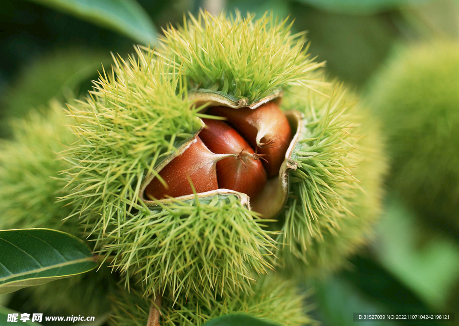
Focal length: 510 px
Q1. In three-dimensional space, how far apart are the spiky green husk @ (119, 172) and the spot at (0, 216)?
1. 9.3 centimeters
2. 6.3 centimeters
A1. 2.

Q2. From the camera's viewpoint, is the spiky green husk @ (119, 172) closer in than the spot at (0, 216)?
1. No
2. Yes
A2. 2.

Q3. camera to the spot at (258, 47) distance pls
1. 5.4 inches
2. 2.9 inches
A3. 1.

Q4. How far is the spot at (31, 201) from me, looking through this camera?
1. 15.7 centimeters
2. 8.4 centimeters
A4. 1.

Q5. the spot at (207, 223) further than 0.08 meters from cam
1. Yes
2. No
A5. 1.

